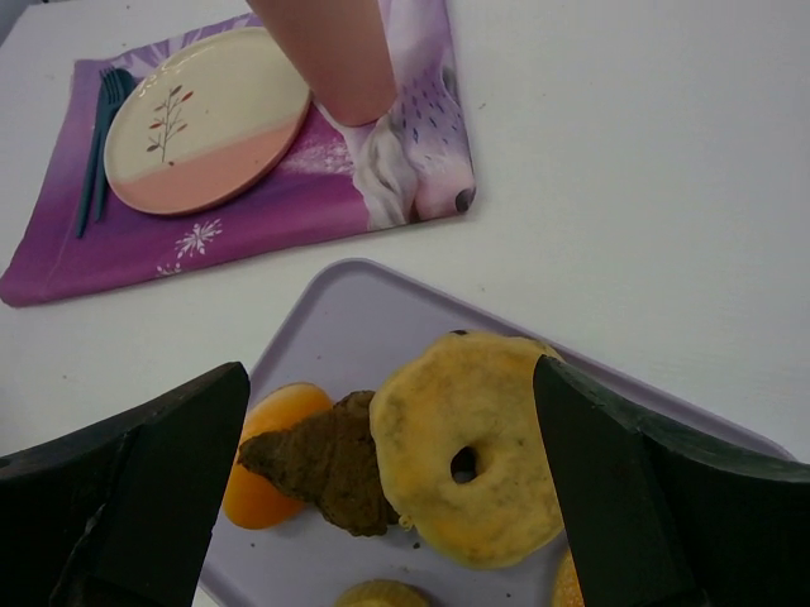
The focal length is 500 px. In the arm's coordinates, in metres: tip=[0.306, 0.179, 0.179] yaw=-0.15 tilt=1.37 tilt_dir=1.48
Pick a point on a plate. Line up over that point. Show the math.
Plate: at (218, 114)
Where the gripper would land: (454, 440)
Error right in the image ≈ -0.204 m
Error up in the image ≈ 0.310 m
Image right, in the arm's axes = (cos(yaw), sin(yaw)) = (cos(-0.15), sin(-0.15)) = (0.989, -0.149)
Image up, in the arm's axes = (-sin(yaw), cos(yaw)) = (0.149, 0.989)
Move = error right · image right + error up · image up = -0.204 · (0.989, -0.149) + 0.310 · (0.149, 0.989) = (-0.156, 0.337) m
Target = tip + move = (0.306, 0.179) + (-0.156, 0.337) = (0.150, 0.516) m
Length of the move = √((-0.156)² + 0.337²) = 0.371 m
Lined up before the move (within 0.02 m)? 0.371 ≥ 0.02, so no
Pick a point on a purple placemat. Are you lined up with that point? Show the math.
Purple placemat: at (344, 182)
Where the gripper would land: (454, 440)
Error right in the image ≈ -0.077 m
Error up in the image ≈ 0.200 m
Image right, in the arm's axes = (cos(yaw), sin(yaw)) = (cos(-0.15), sin(-0.15)) = (0.989, -0.149)
Image up, in the arm's axes = (-sin(yaw), cos(yaw)) = (0.149, 0.989)
Move = error right · image right + error up · image up = -0.077 · (0.989, -0.149) + 0.200 · (0.149, 0.989) = (-0.046, 0.209) m
Target = tip + move = (0.306, 0.179) + (-0.046, 0.209) = (0.260, 0.388) m
Length of the move = √((-0.046)² + 0.209²) = 0.214 m
Lined up (within 0.02 m)? 0.214 ≥ 0.02, so no
